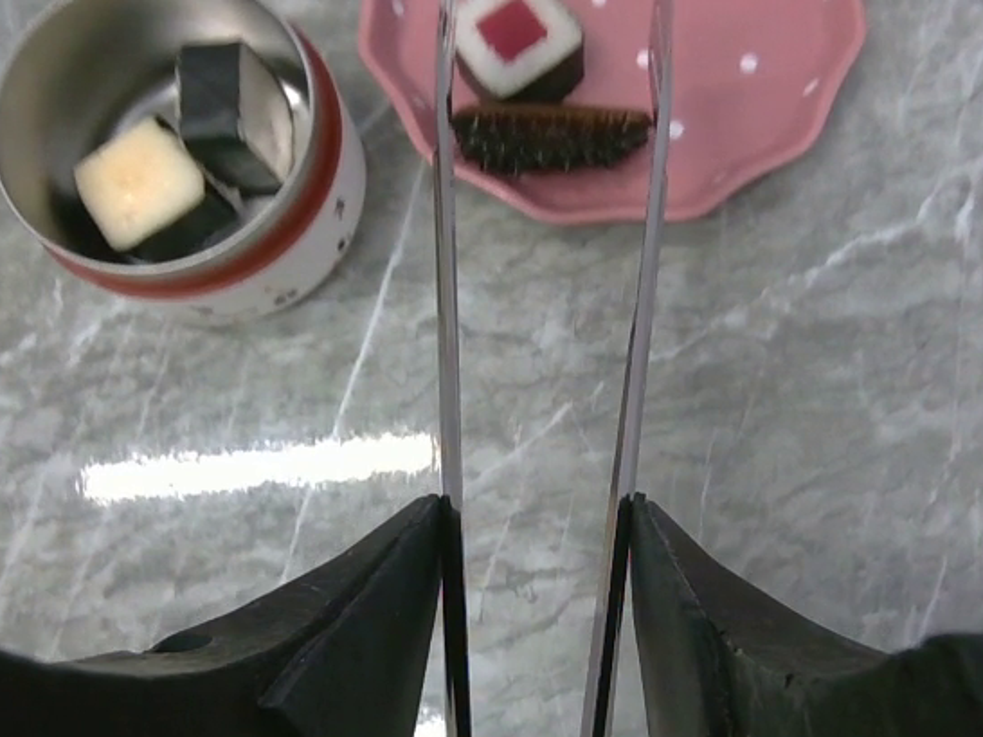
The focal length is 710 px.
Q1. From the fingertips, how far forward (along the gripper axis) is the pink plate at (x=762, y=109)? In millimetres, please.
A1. 193 millimetres.

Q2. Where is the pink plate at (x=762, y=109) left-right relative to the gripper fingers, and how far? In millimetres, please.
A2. 84 millimetres right.

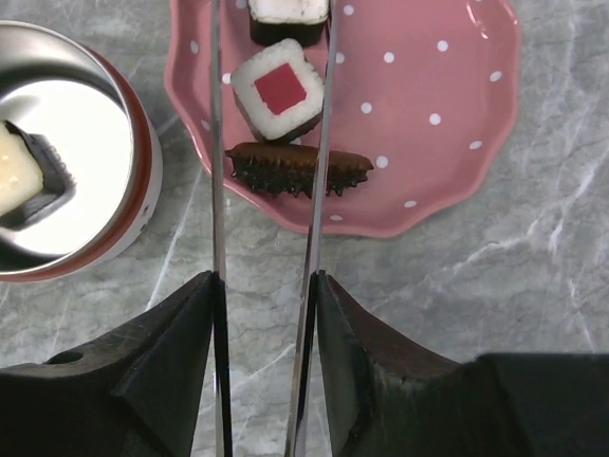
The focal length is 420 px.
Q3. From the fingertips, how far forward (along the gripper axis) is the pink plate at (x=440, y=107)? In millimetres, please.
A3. 129 millimetres.

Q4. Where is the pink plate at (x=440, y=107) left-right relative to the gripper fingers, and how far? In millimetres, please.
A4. 98 millimetres right.

